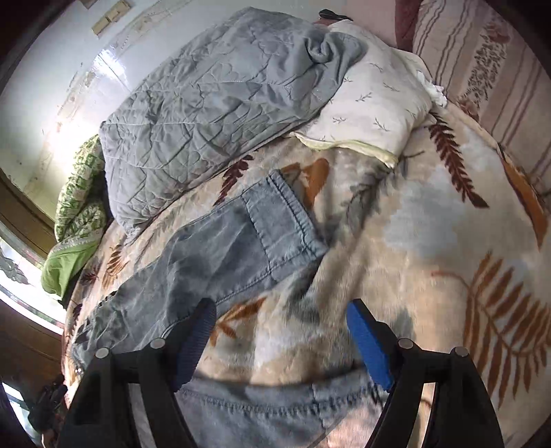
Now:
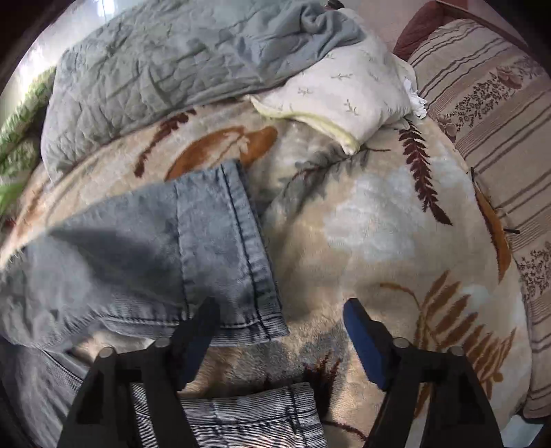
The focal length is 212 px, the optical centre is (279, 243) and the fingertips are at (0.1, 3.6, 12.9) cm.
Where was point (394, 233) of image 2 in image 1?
[439, 229]
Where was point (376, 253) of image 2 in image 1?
[426, 250]
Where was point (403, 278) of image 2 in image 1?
[451, 266]
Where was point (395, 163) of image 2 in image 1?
[431, 162]
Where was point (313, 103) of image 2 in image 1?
[349, 129]
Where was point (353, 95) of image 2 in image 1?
[379, 112]
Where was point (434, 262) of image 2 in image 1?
[477, 246]
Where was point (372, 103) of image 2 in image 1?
[396, 115]
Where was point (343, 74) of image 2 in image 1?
[364, 94]
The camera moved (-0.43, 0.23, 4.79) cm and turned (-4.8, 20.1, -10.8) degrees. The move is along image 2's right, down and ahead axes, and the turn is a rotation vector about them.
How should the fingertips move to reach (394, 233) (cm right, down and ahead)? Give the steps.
Same point in image 1: (439, 229)
Lens distortion: too large to triangulate
Depth by eye ~ 15.7 cm
Right of the camera ~ 9.6 cm
Down from the camera ~ -0.8 cm
Offset = (right, down, depth) - fingertips = (9.6, -0.8, 15.7) - (0.1, 3.6, 12.9) = (9.5, -4.4, 2.8) cm
Between the fingers? no
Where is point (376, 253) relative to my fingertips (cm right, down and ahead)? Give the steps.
Same point in image 1: (426, 250)
Lens distortion: too large to triangulate
Depth by eye ~ 14.8 cm
Right of the camera ~ 7.4 cm
Down from the camera ~ 0.8 cm
Offset = (right, down, depth) - fingertips = (7.4, 0.8, 14.8) - (0.1, 3.6, 12.9) = (7.3, -2.8, 1.9) cm
Between the fingers? no
